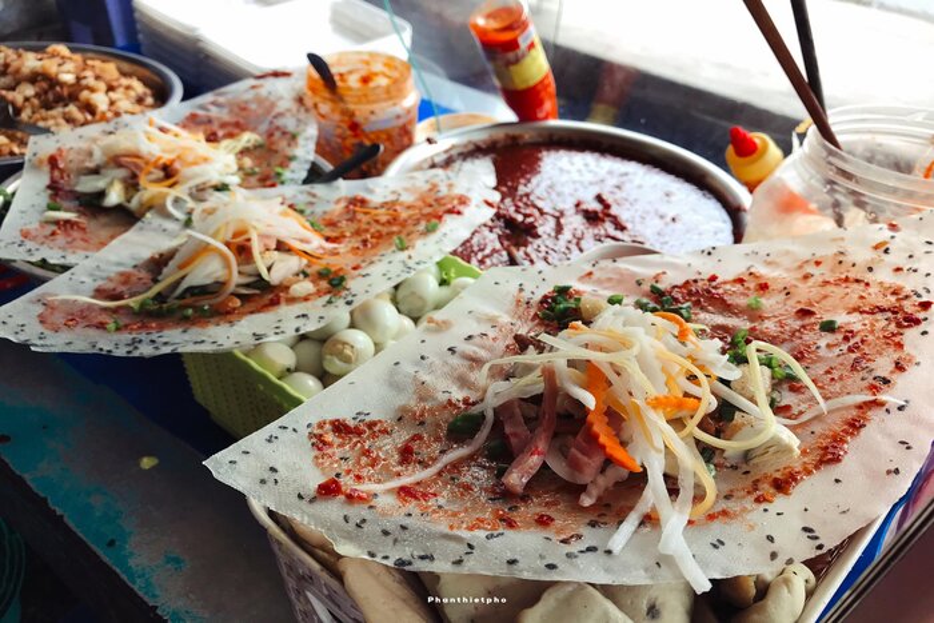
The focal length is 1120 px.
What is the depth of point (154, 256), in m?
0.849
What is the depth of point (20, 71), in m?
1.138
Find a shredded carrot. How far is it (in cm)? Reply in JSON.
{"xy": [603, 422], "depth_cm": 62.6}
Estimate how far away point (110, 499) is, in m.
0.796
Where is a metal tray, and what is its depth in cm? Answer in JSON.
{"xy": [589, 140], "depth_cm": 106.5}
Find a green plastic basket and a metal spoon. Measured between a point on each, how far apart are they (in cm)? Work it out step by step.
Green plastic basket: at (254, 383), depth: about 73.7 cm
Metal spoon: at (347, 164), depth: about 94.8 cm
Gap in the image plane: about 17.6 cm
Depth gap = 94.8 - 73.7 = 21.1 cm
Total distance = sqrt(gap in the image plane^2 + depth gap^2) = sqrt(17.6^2 + 21.1^2) = 27.5 cm
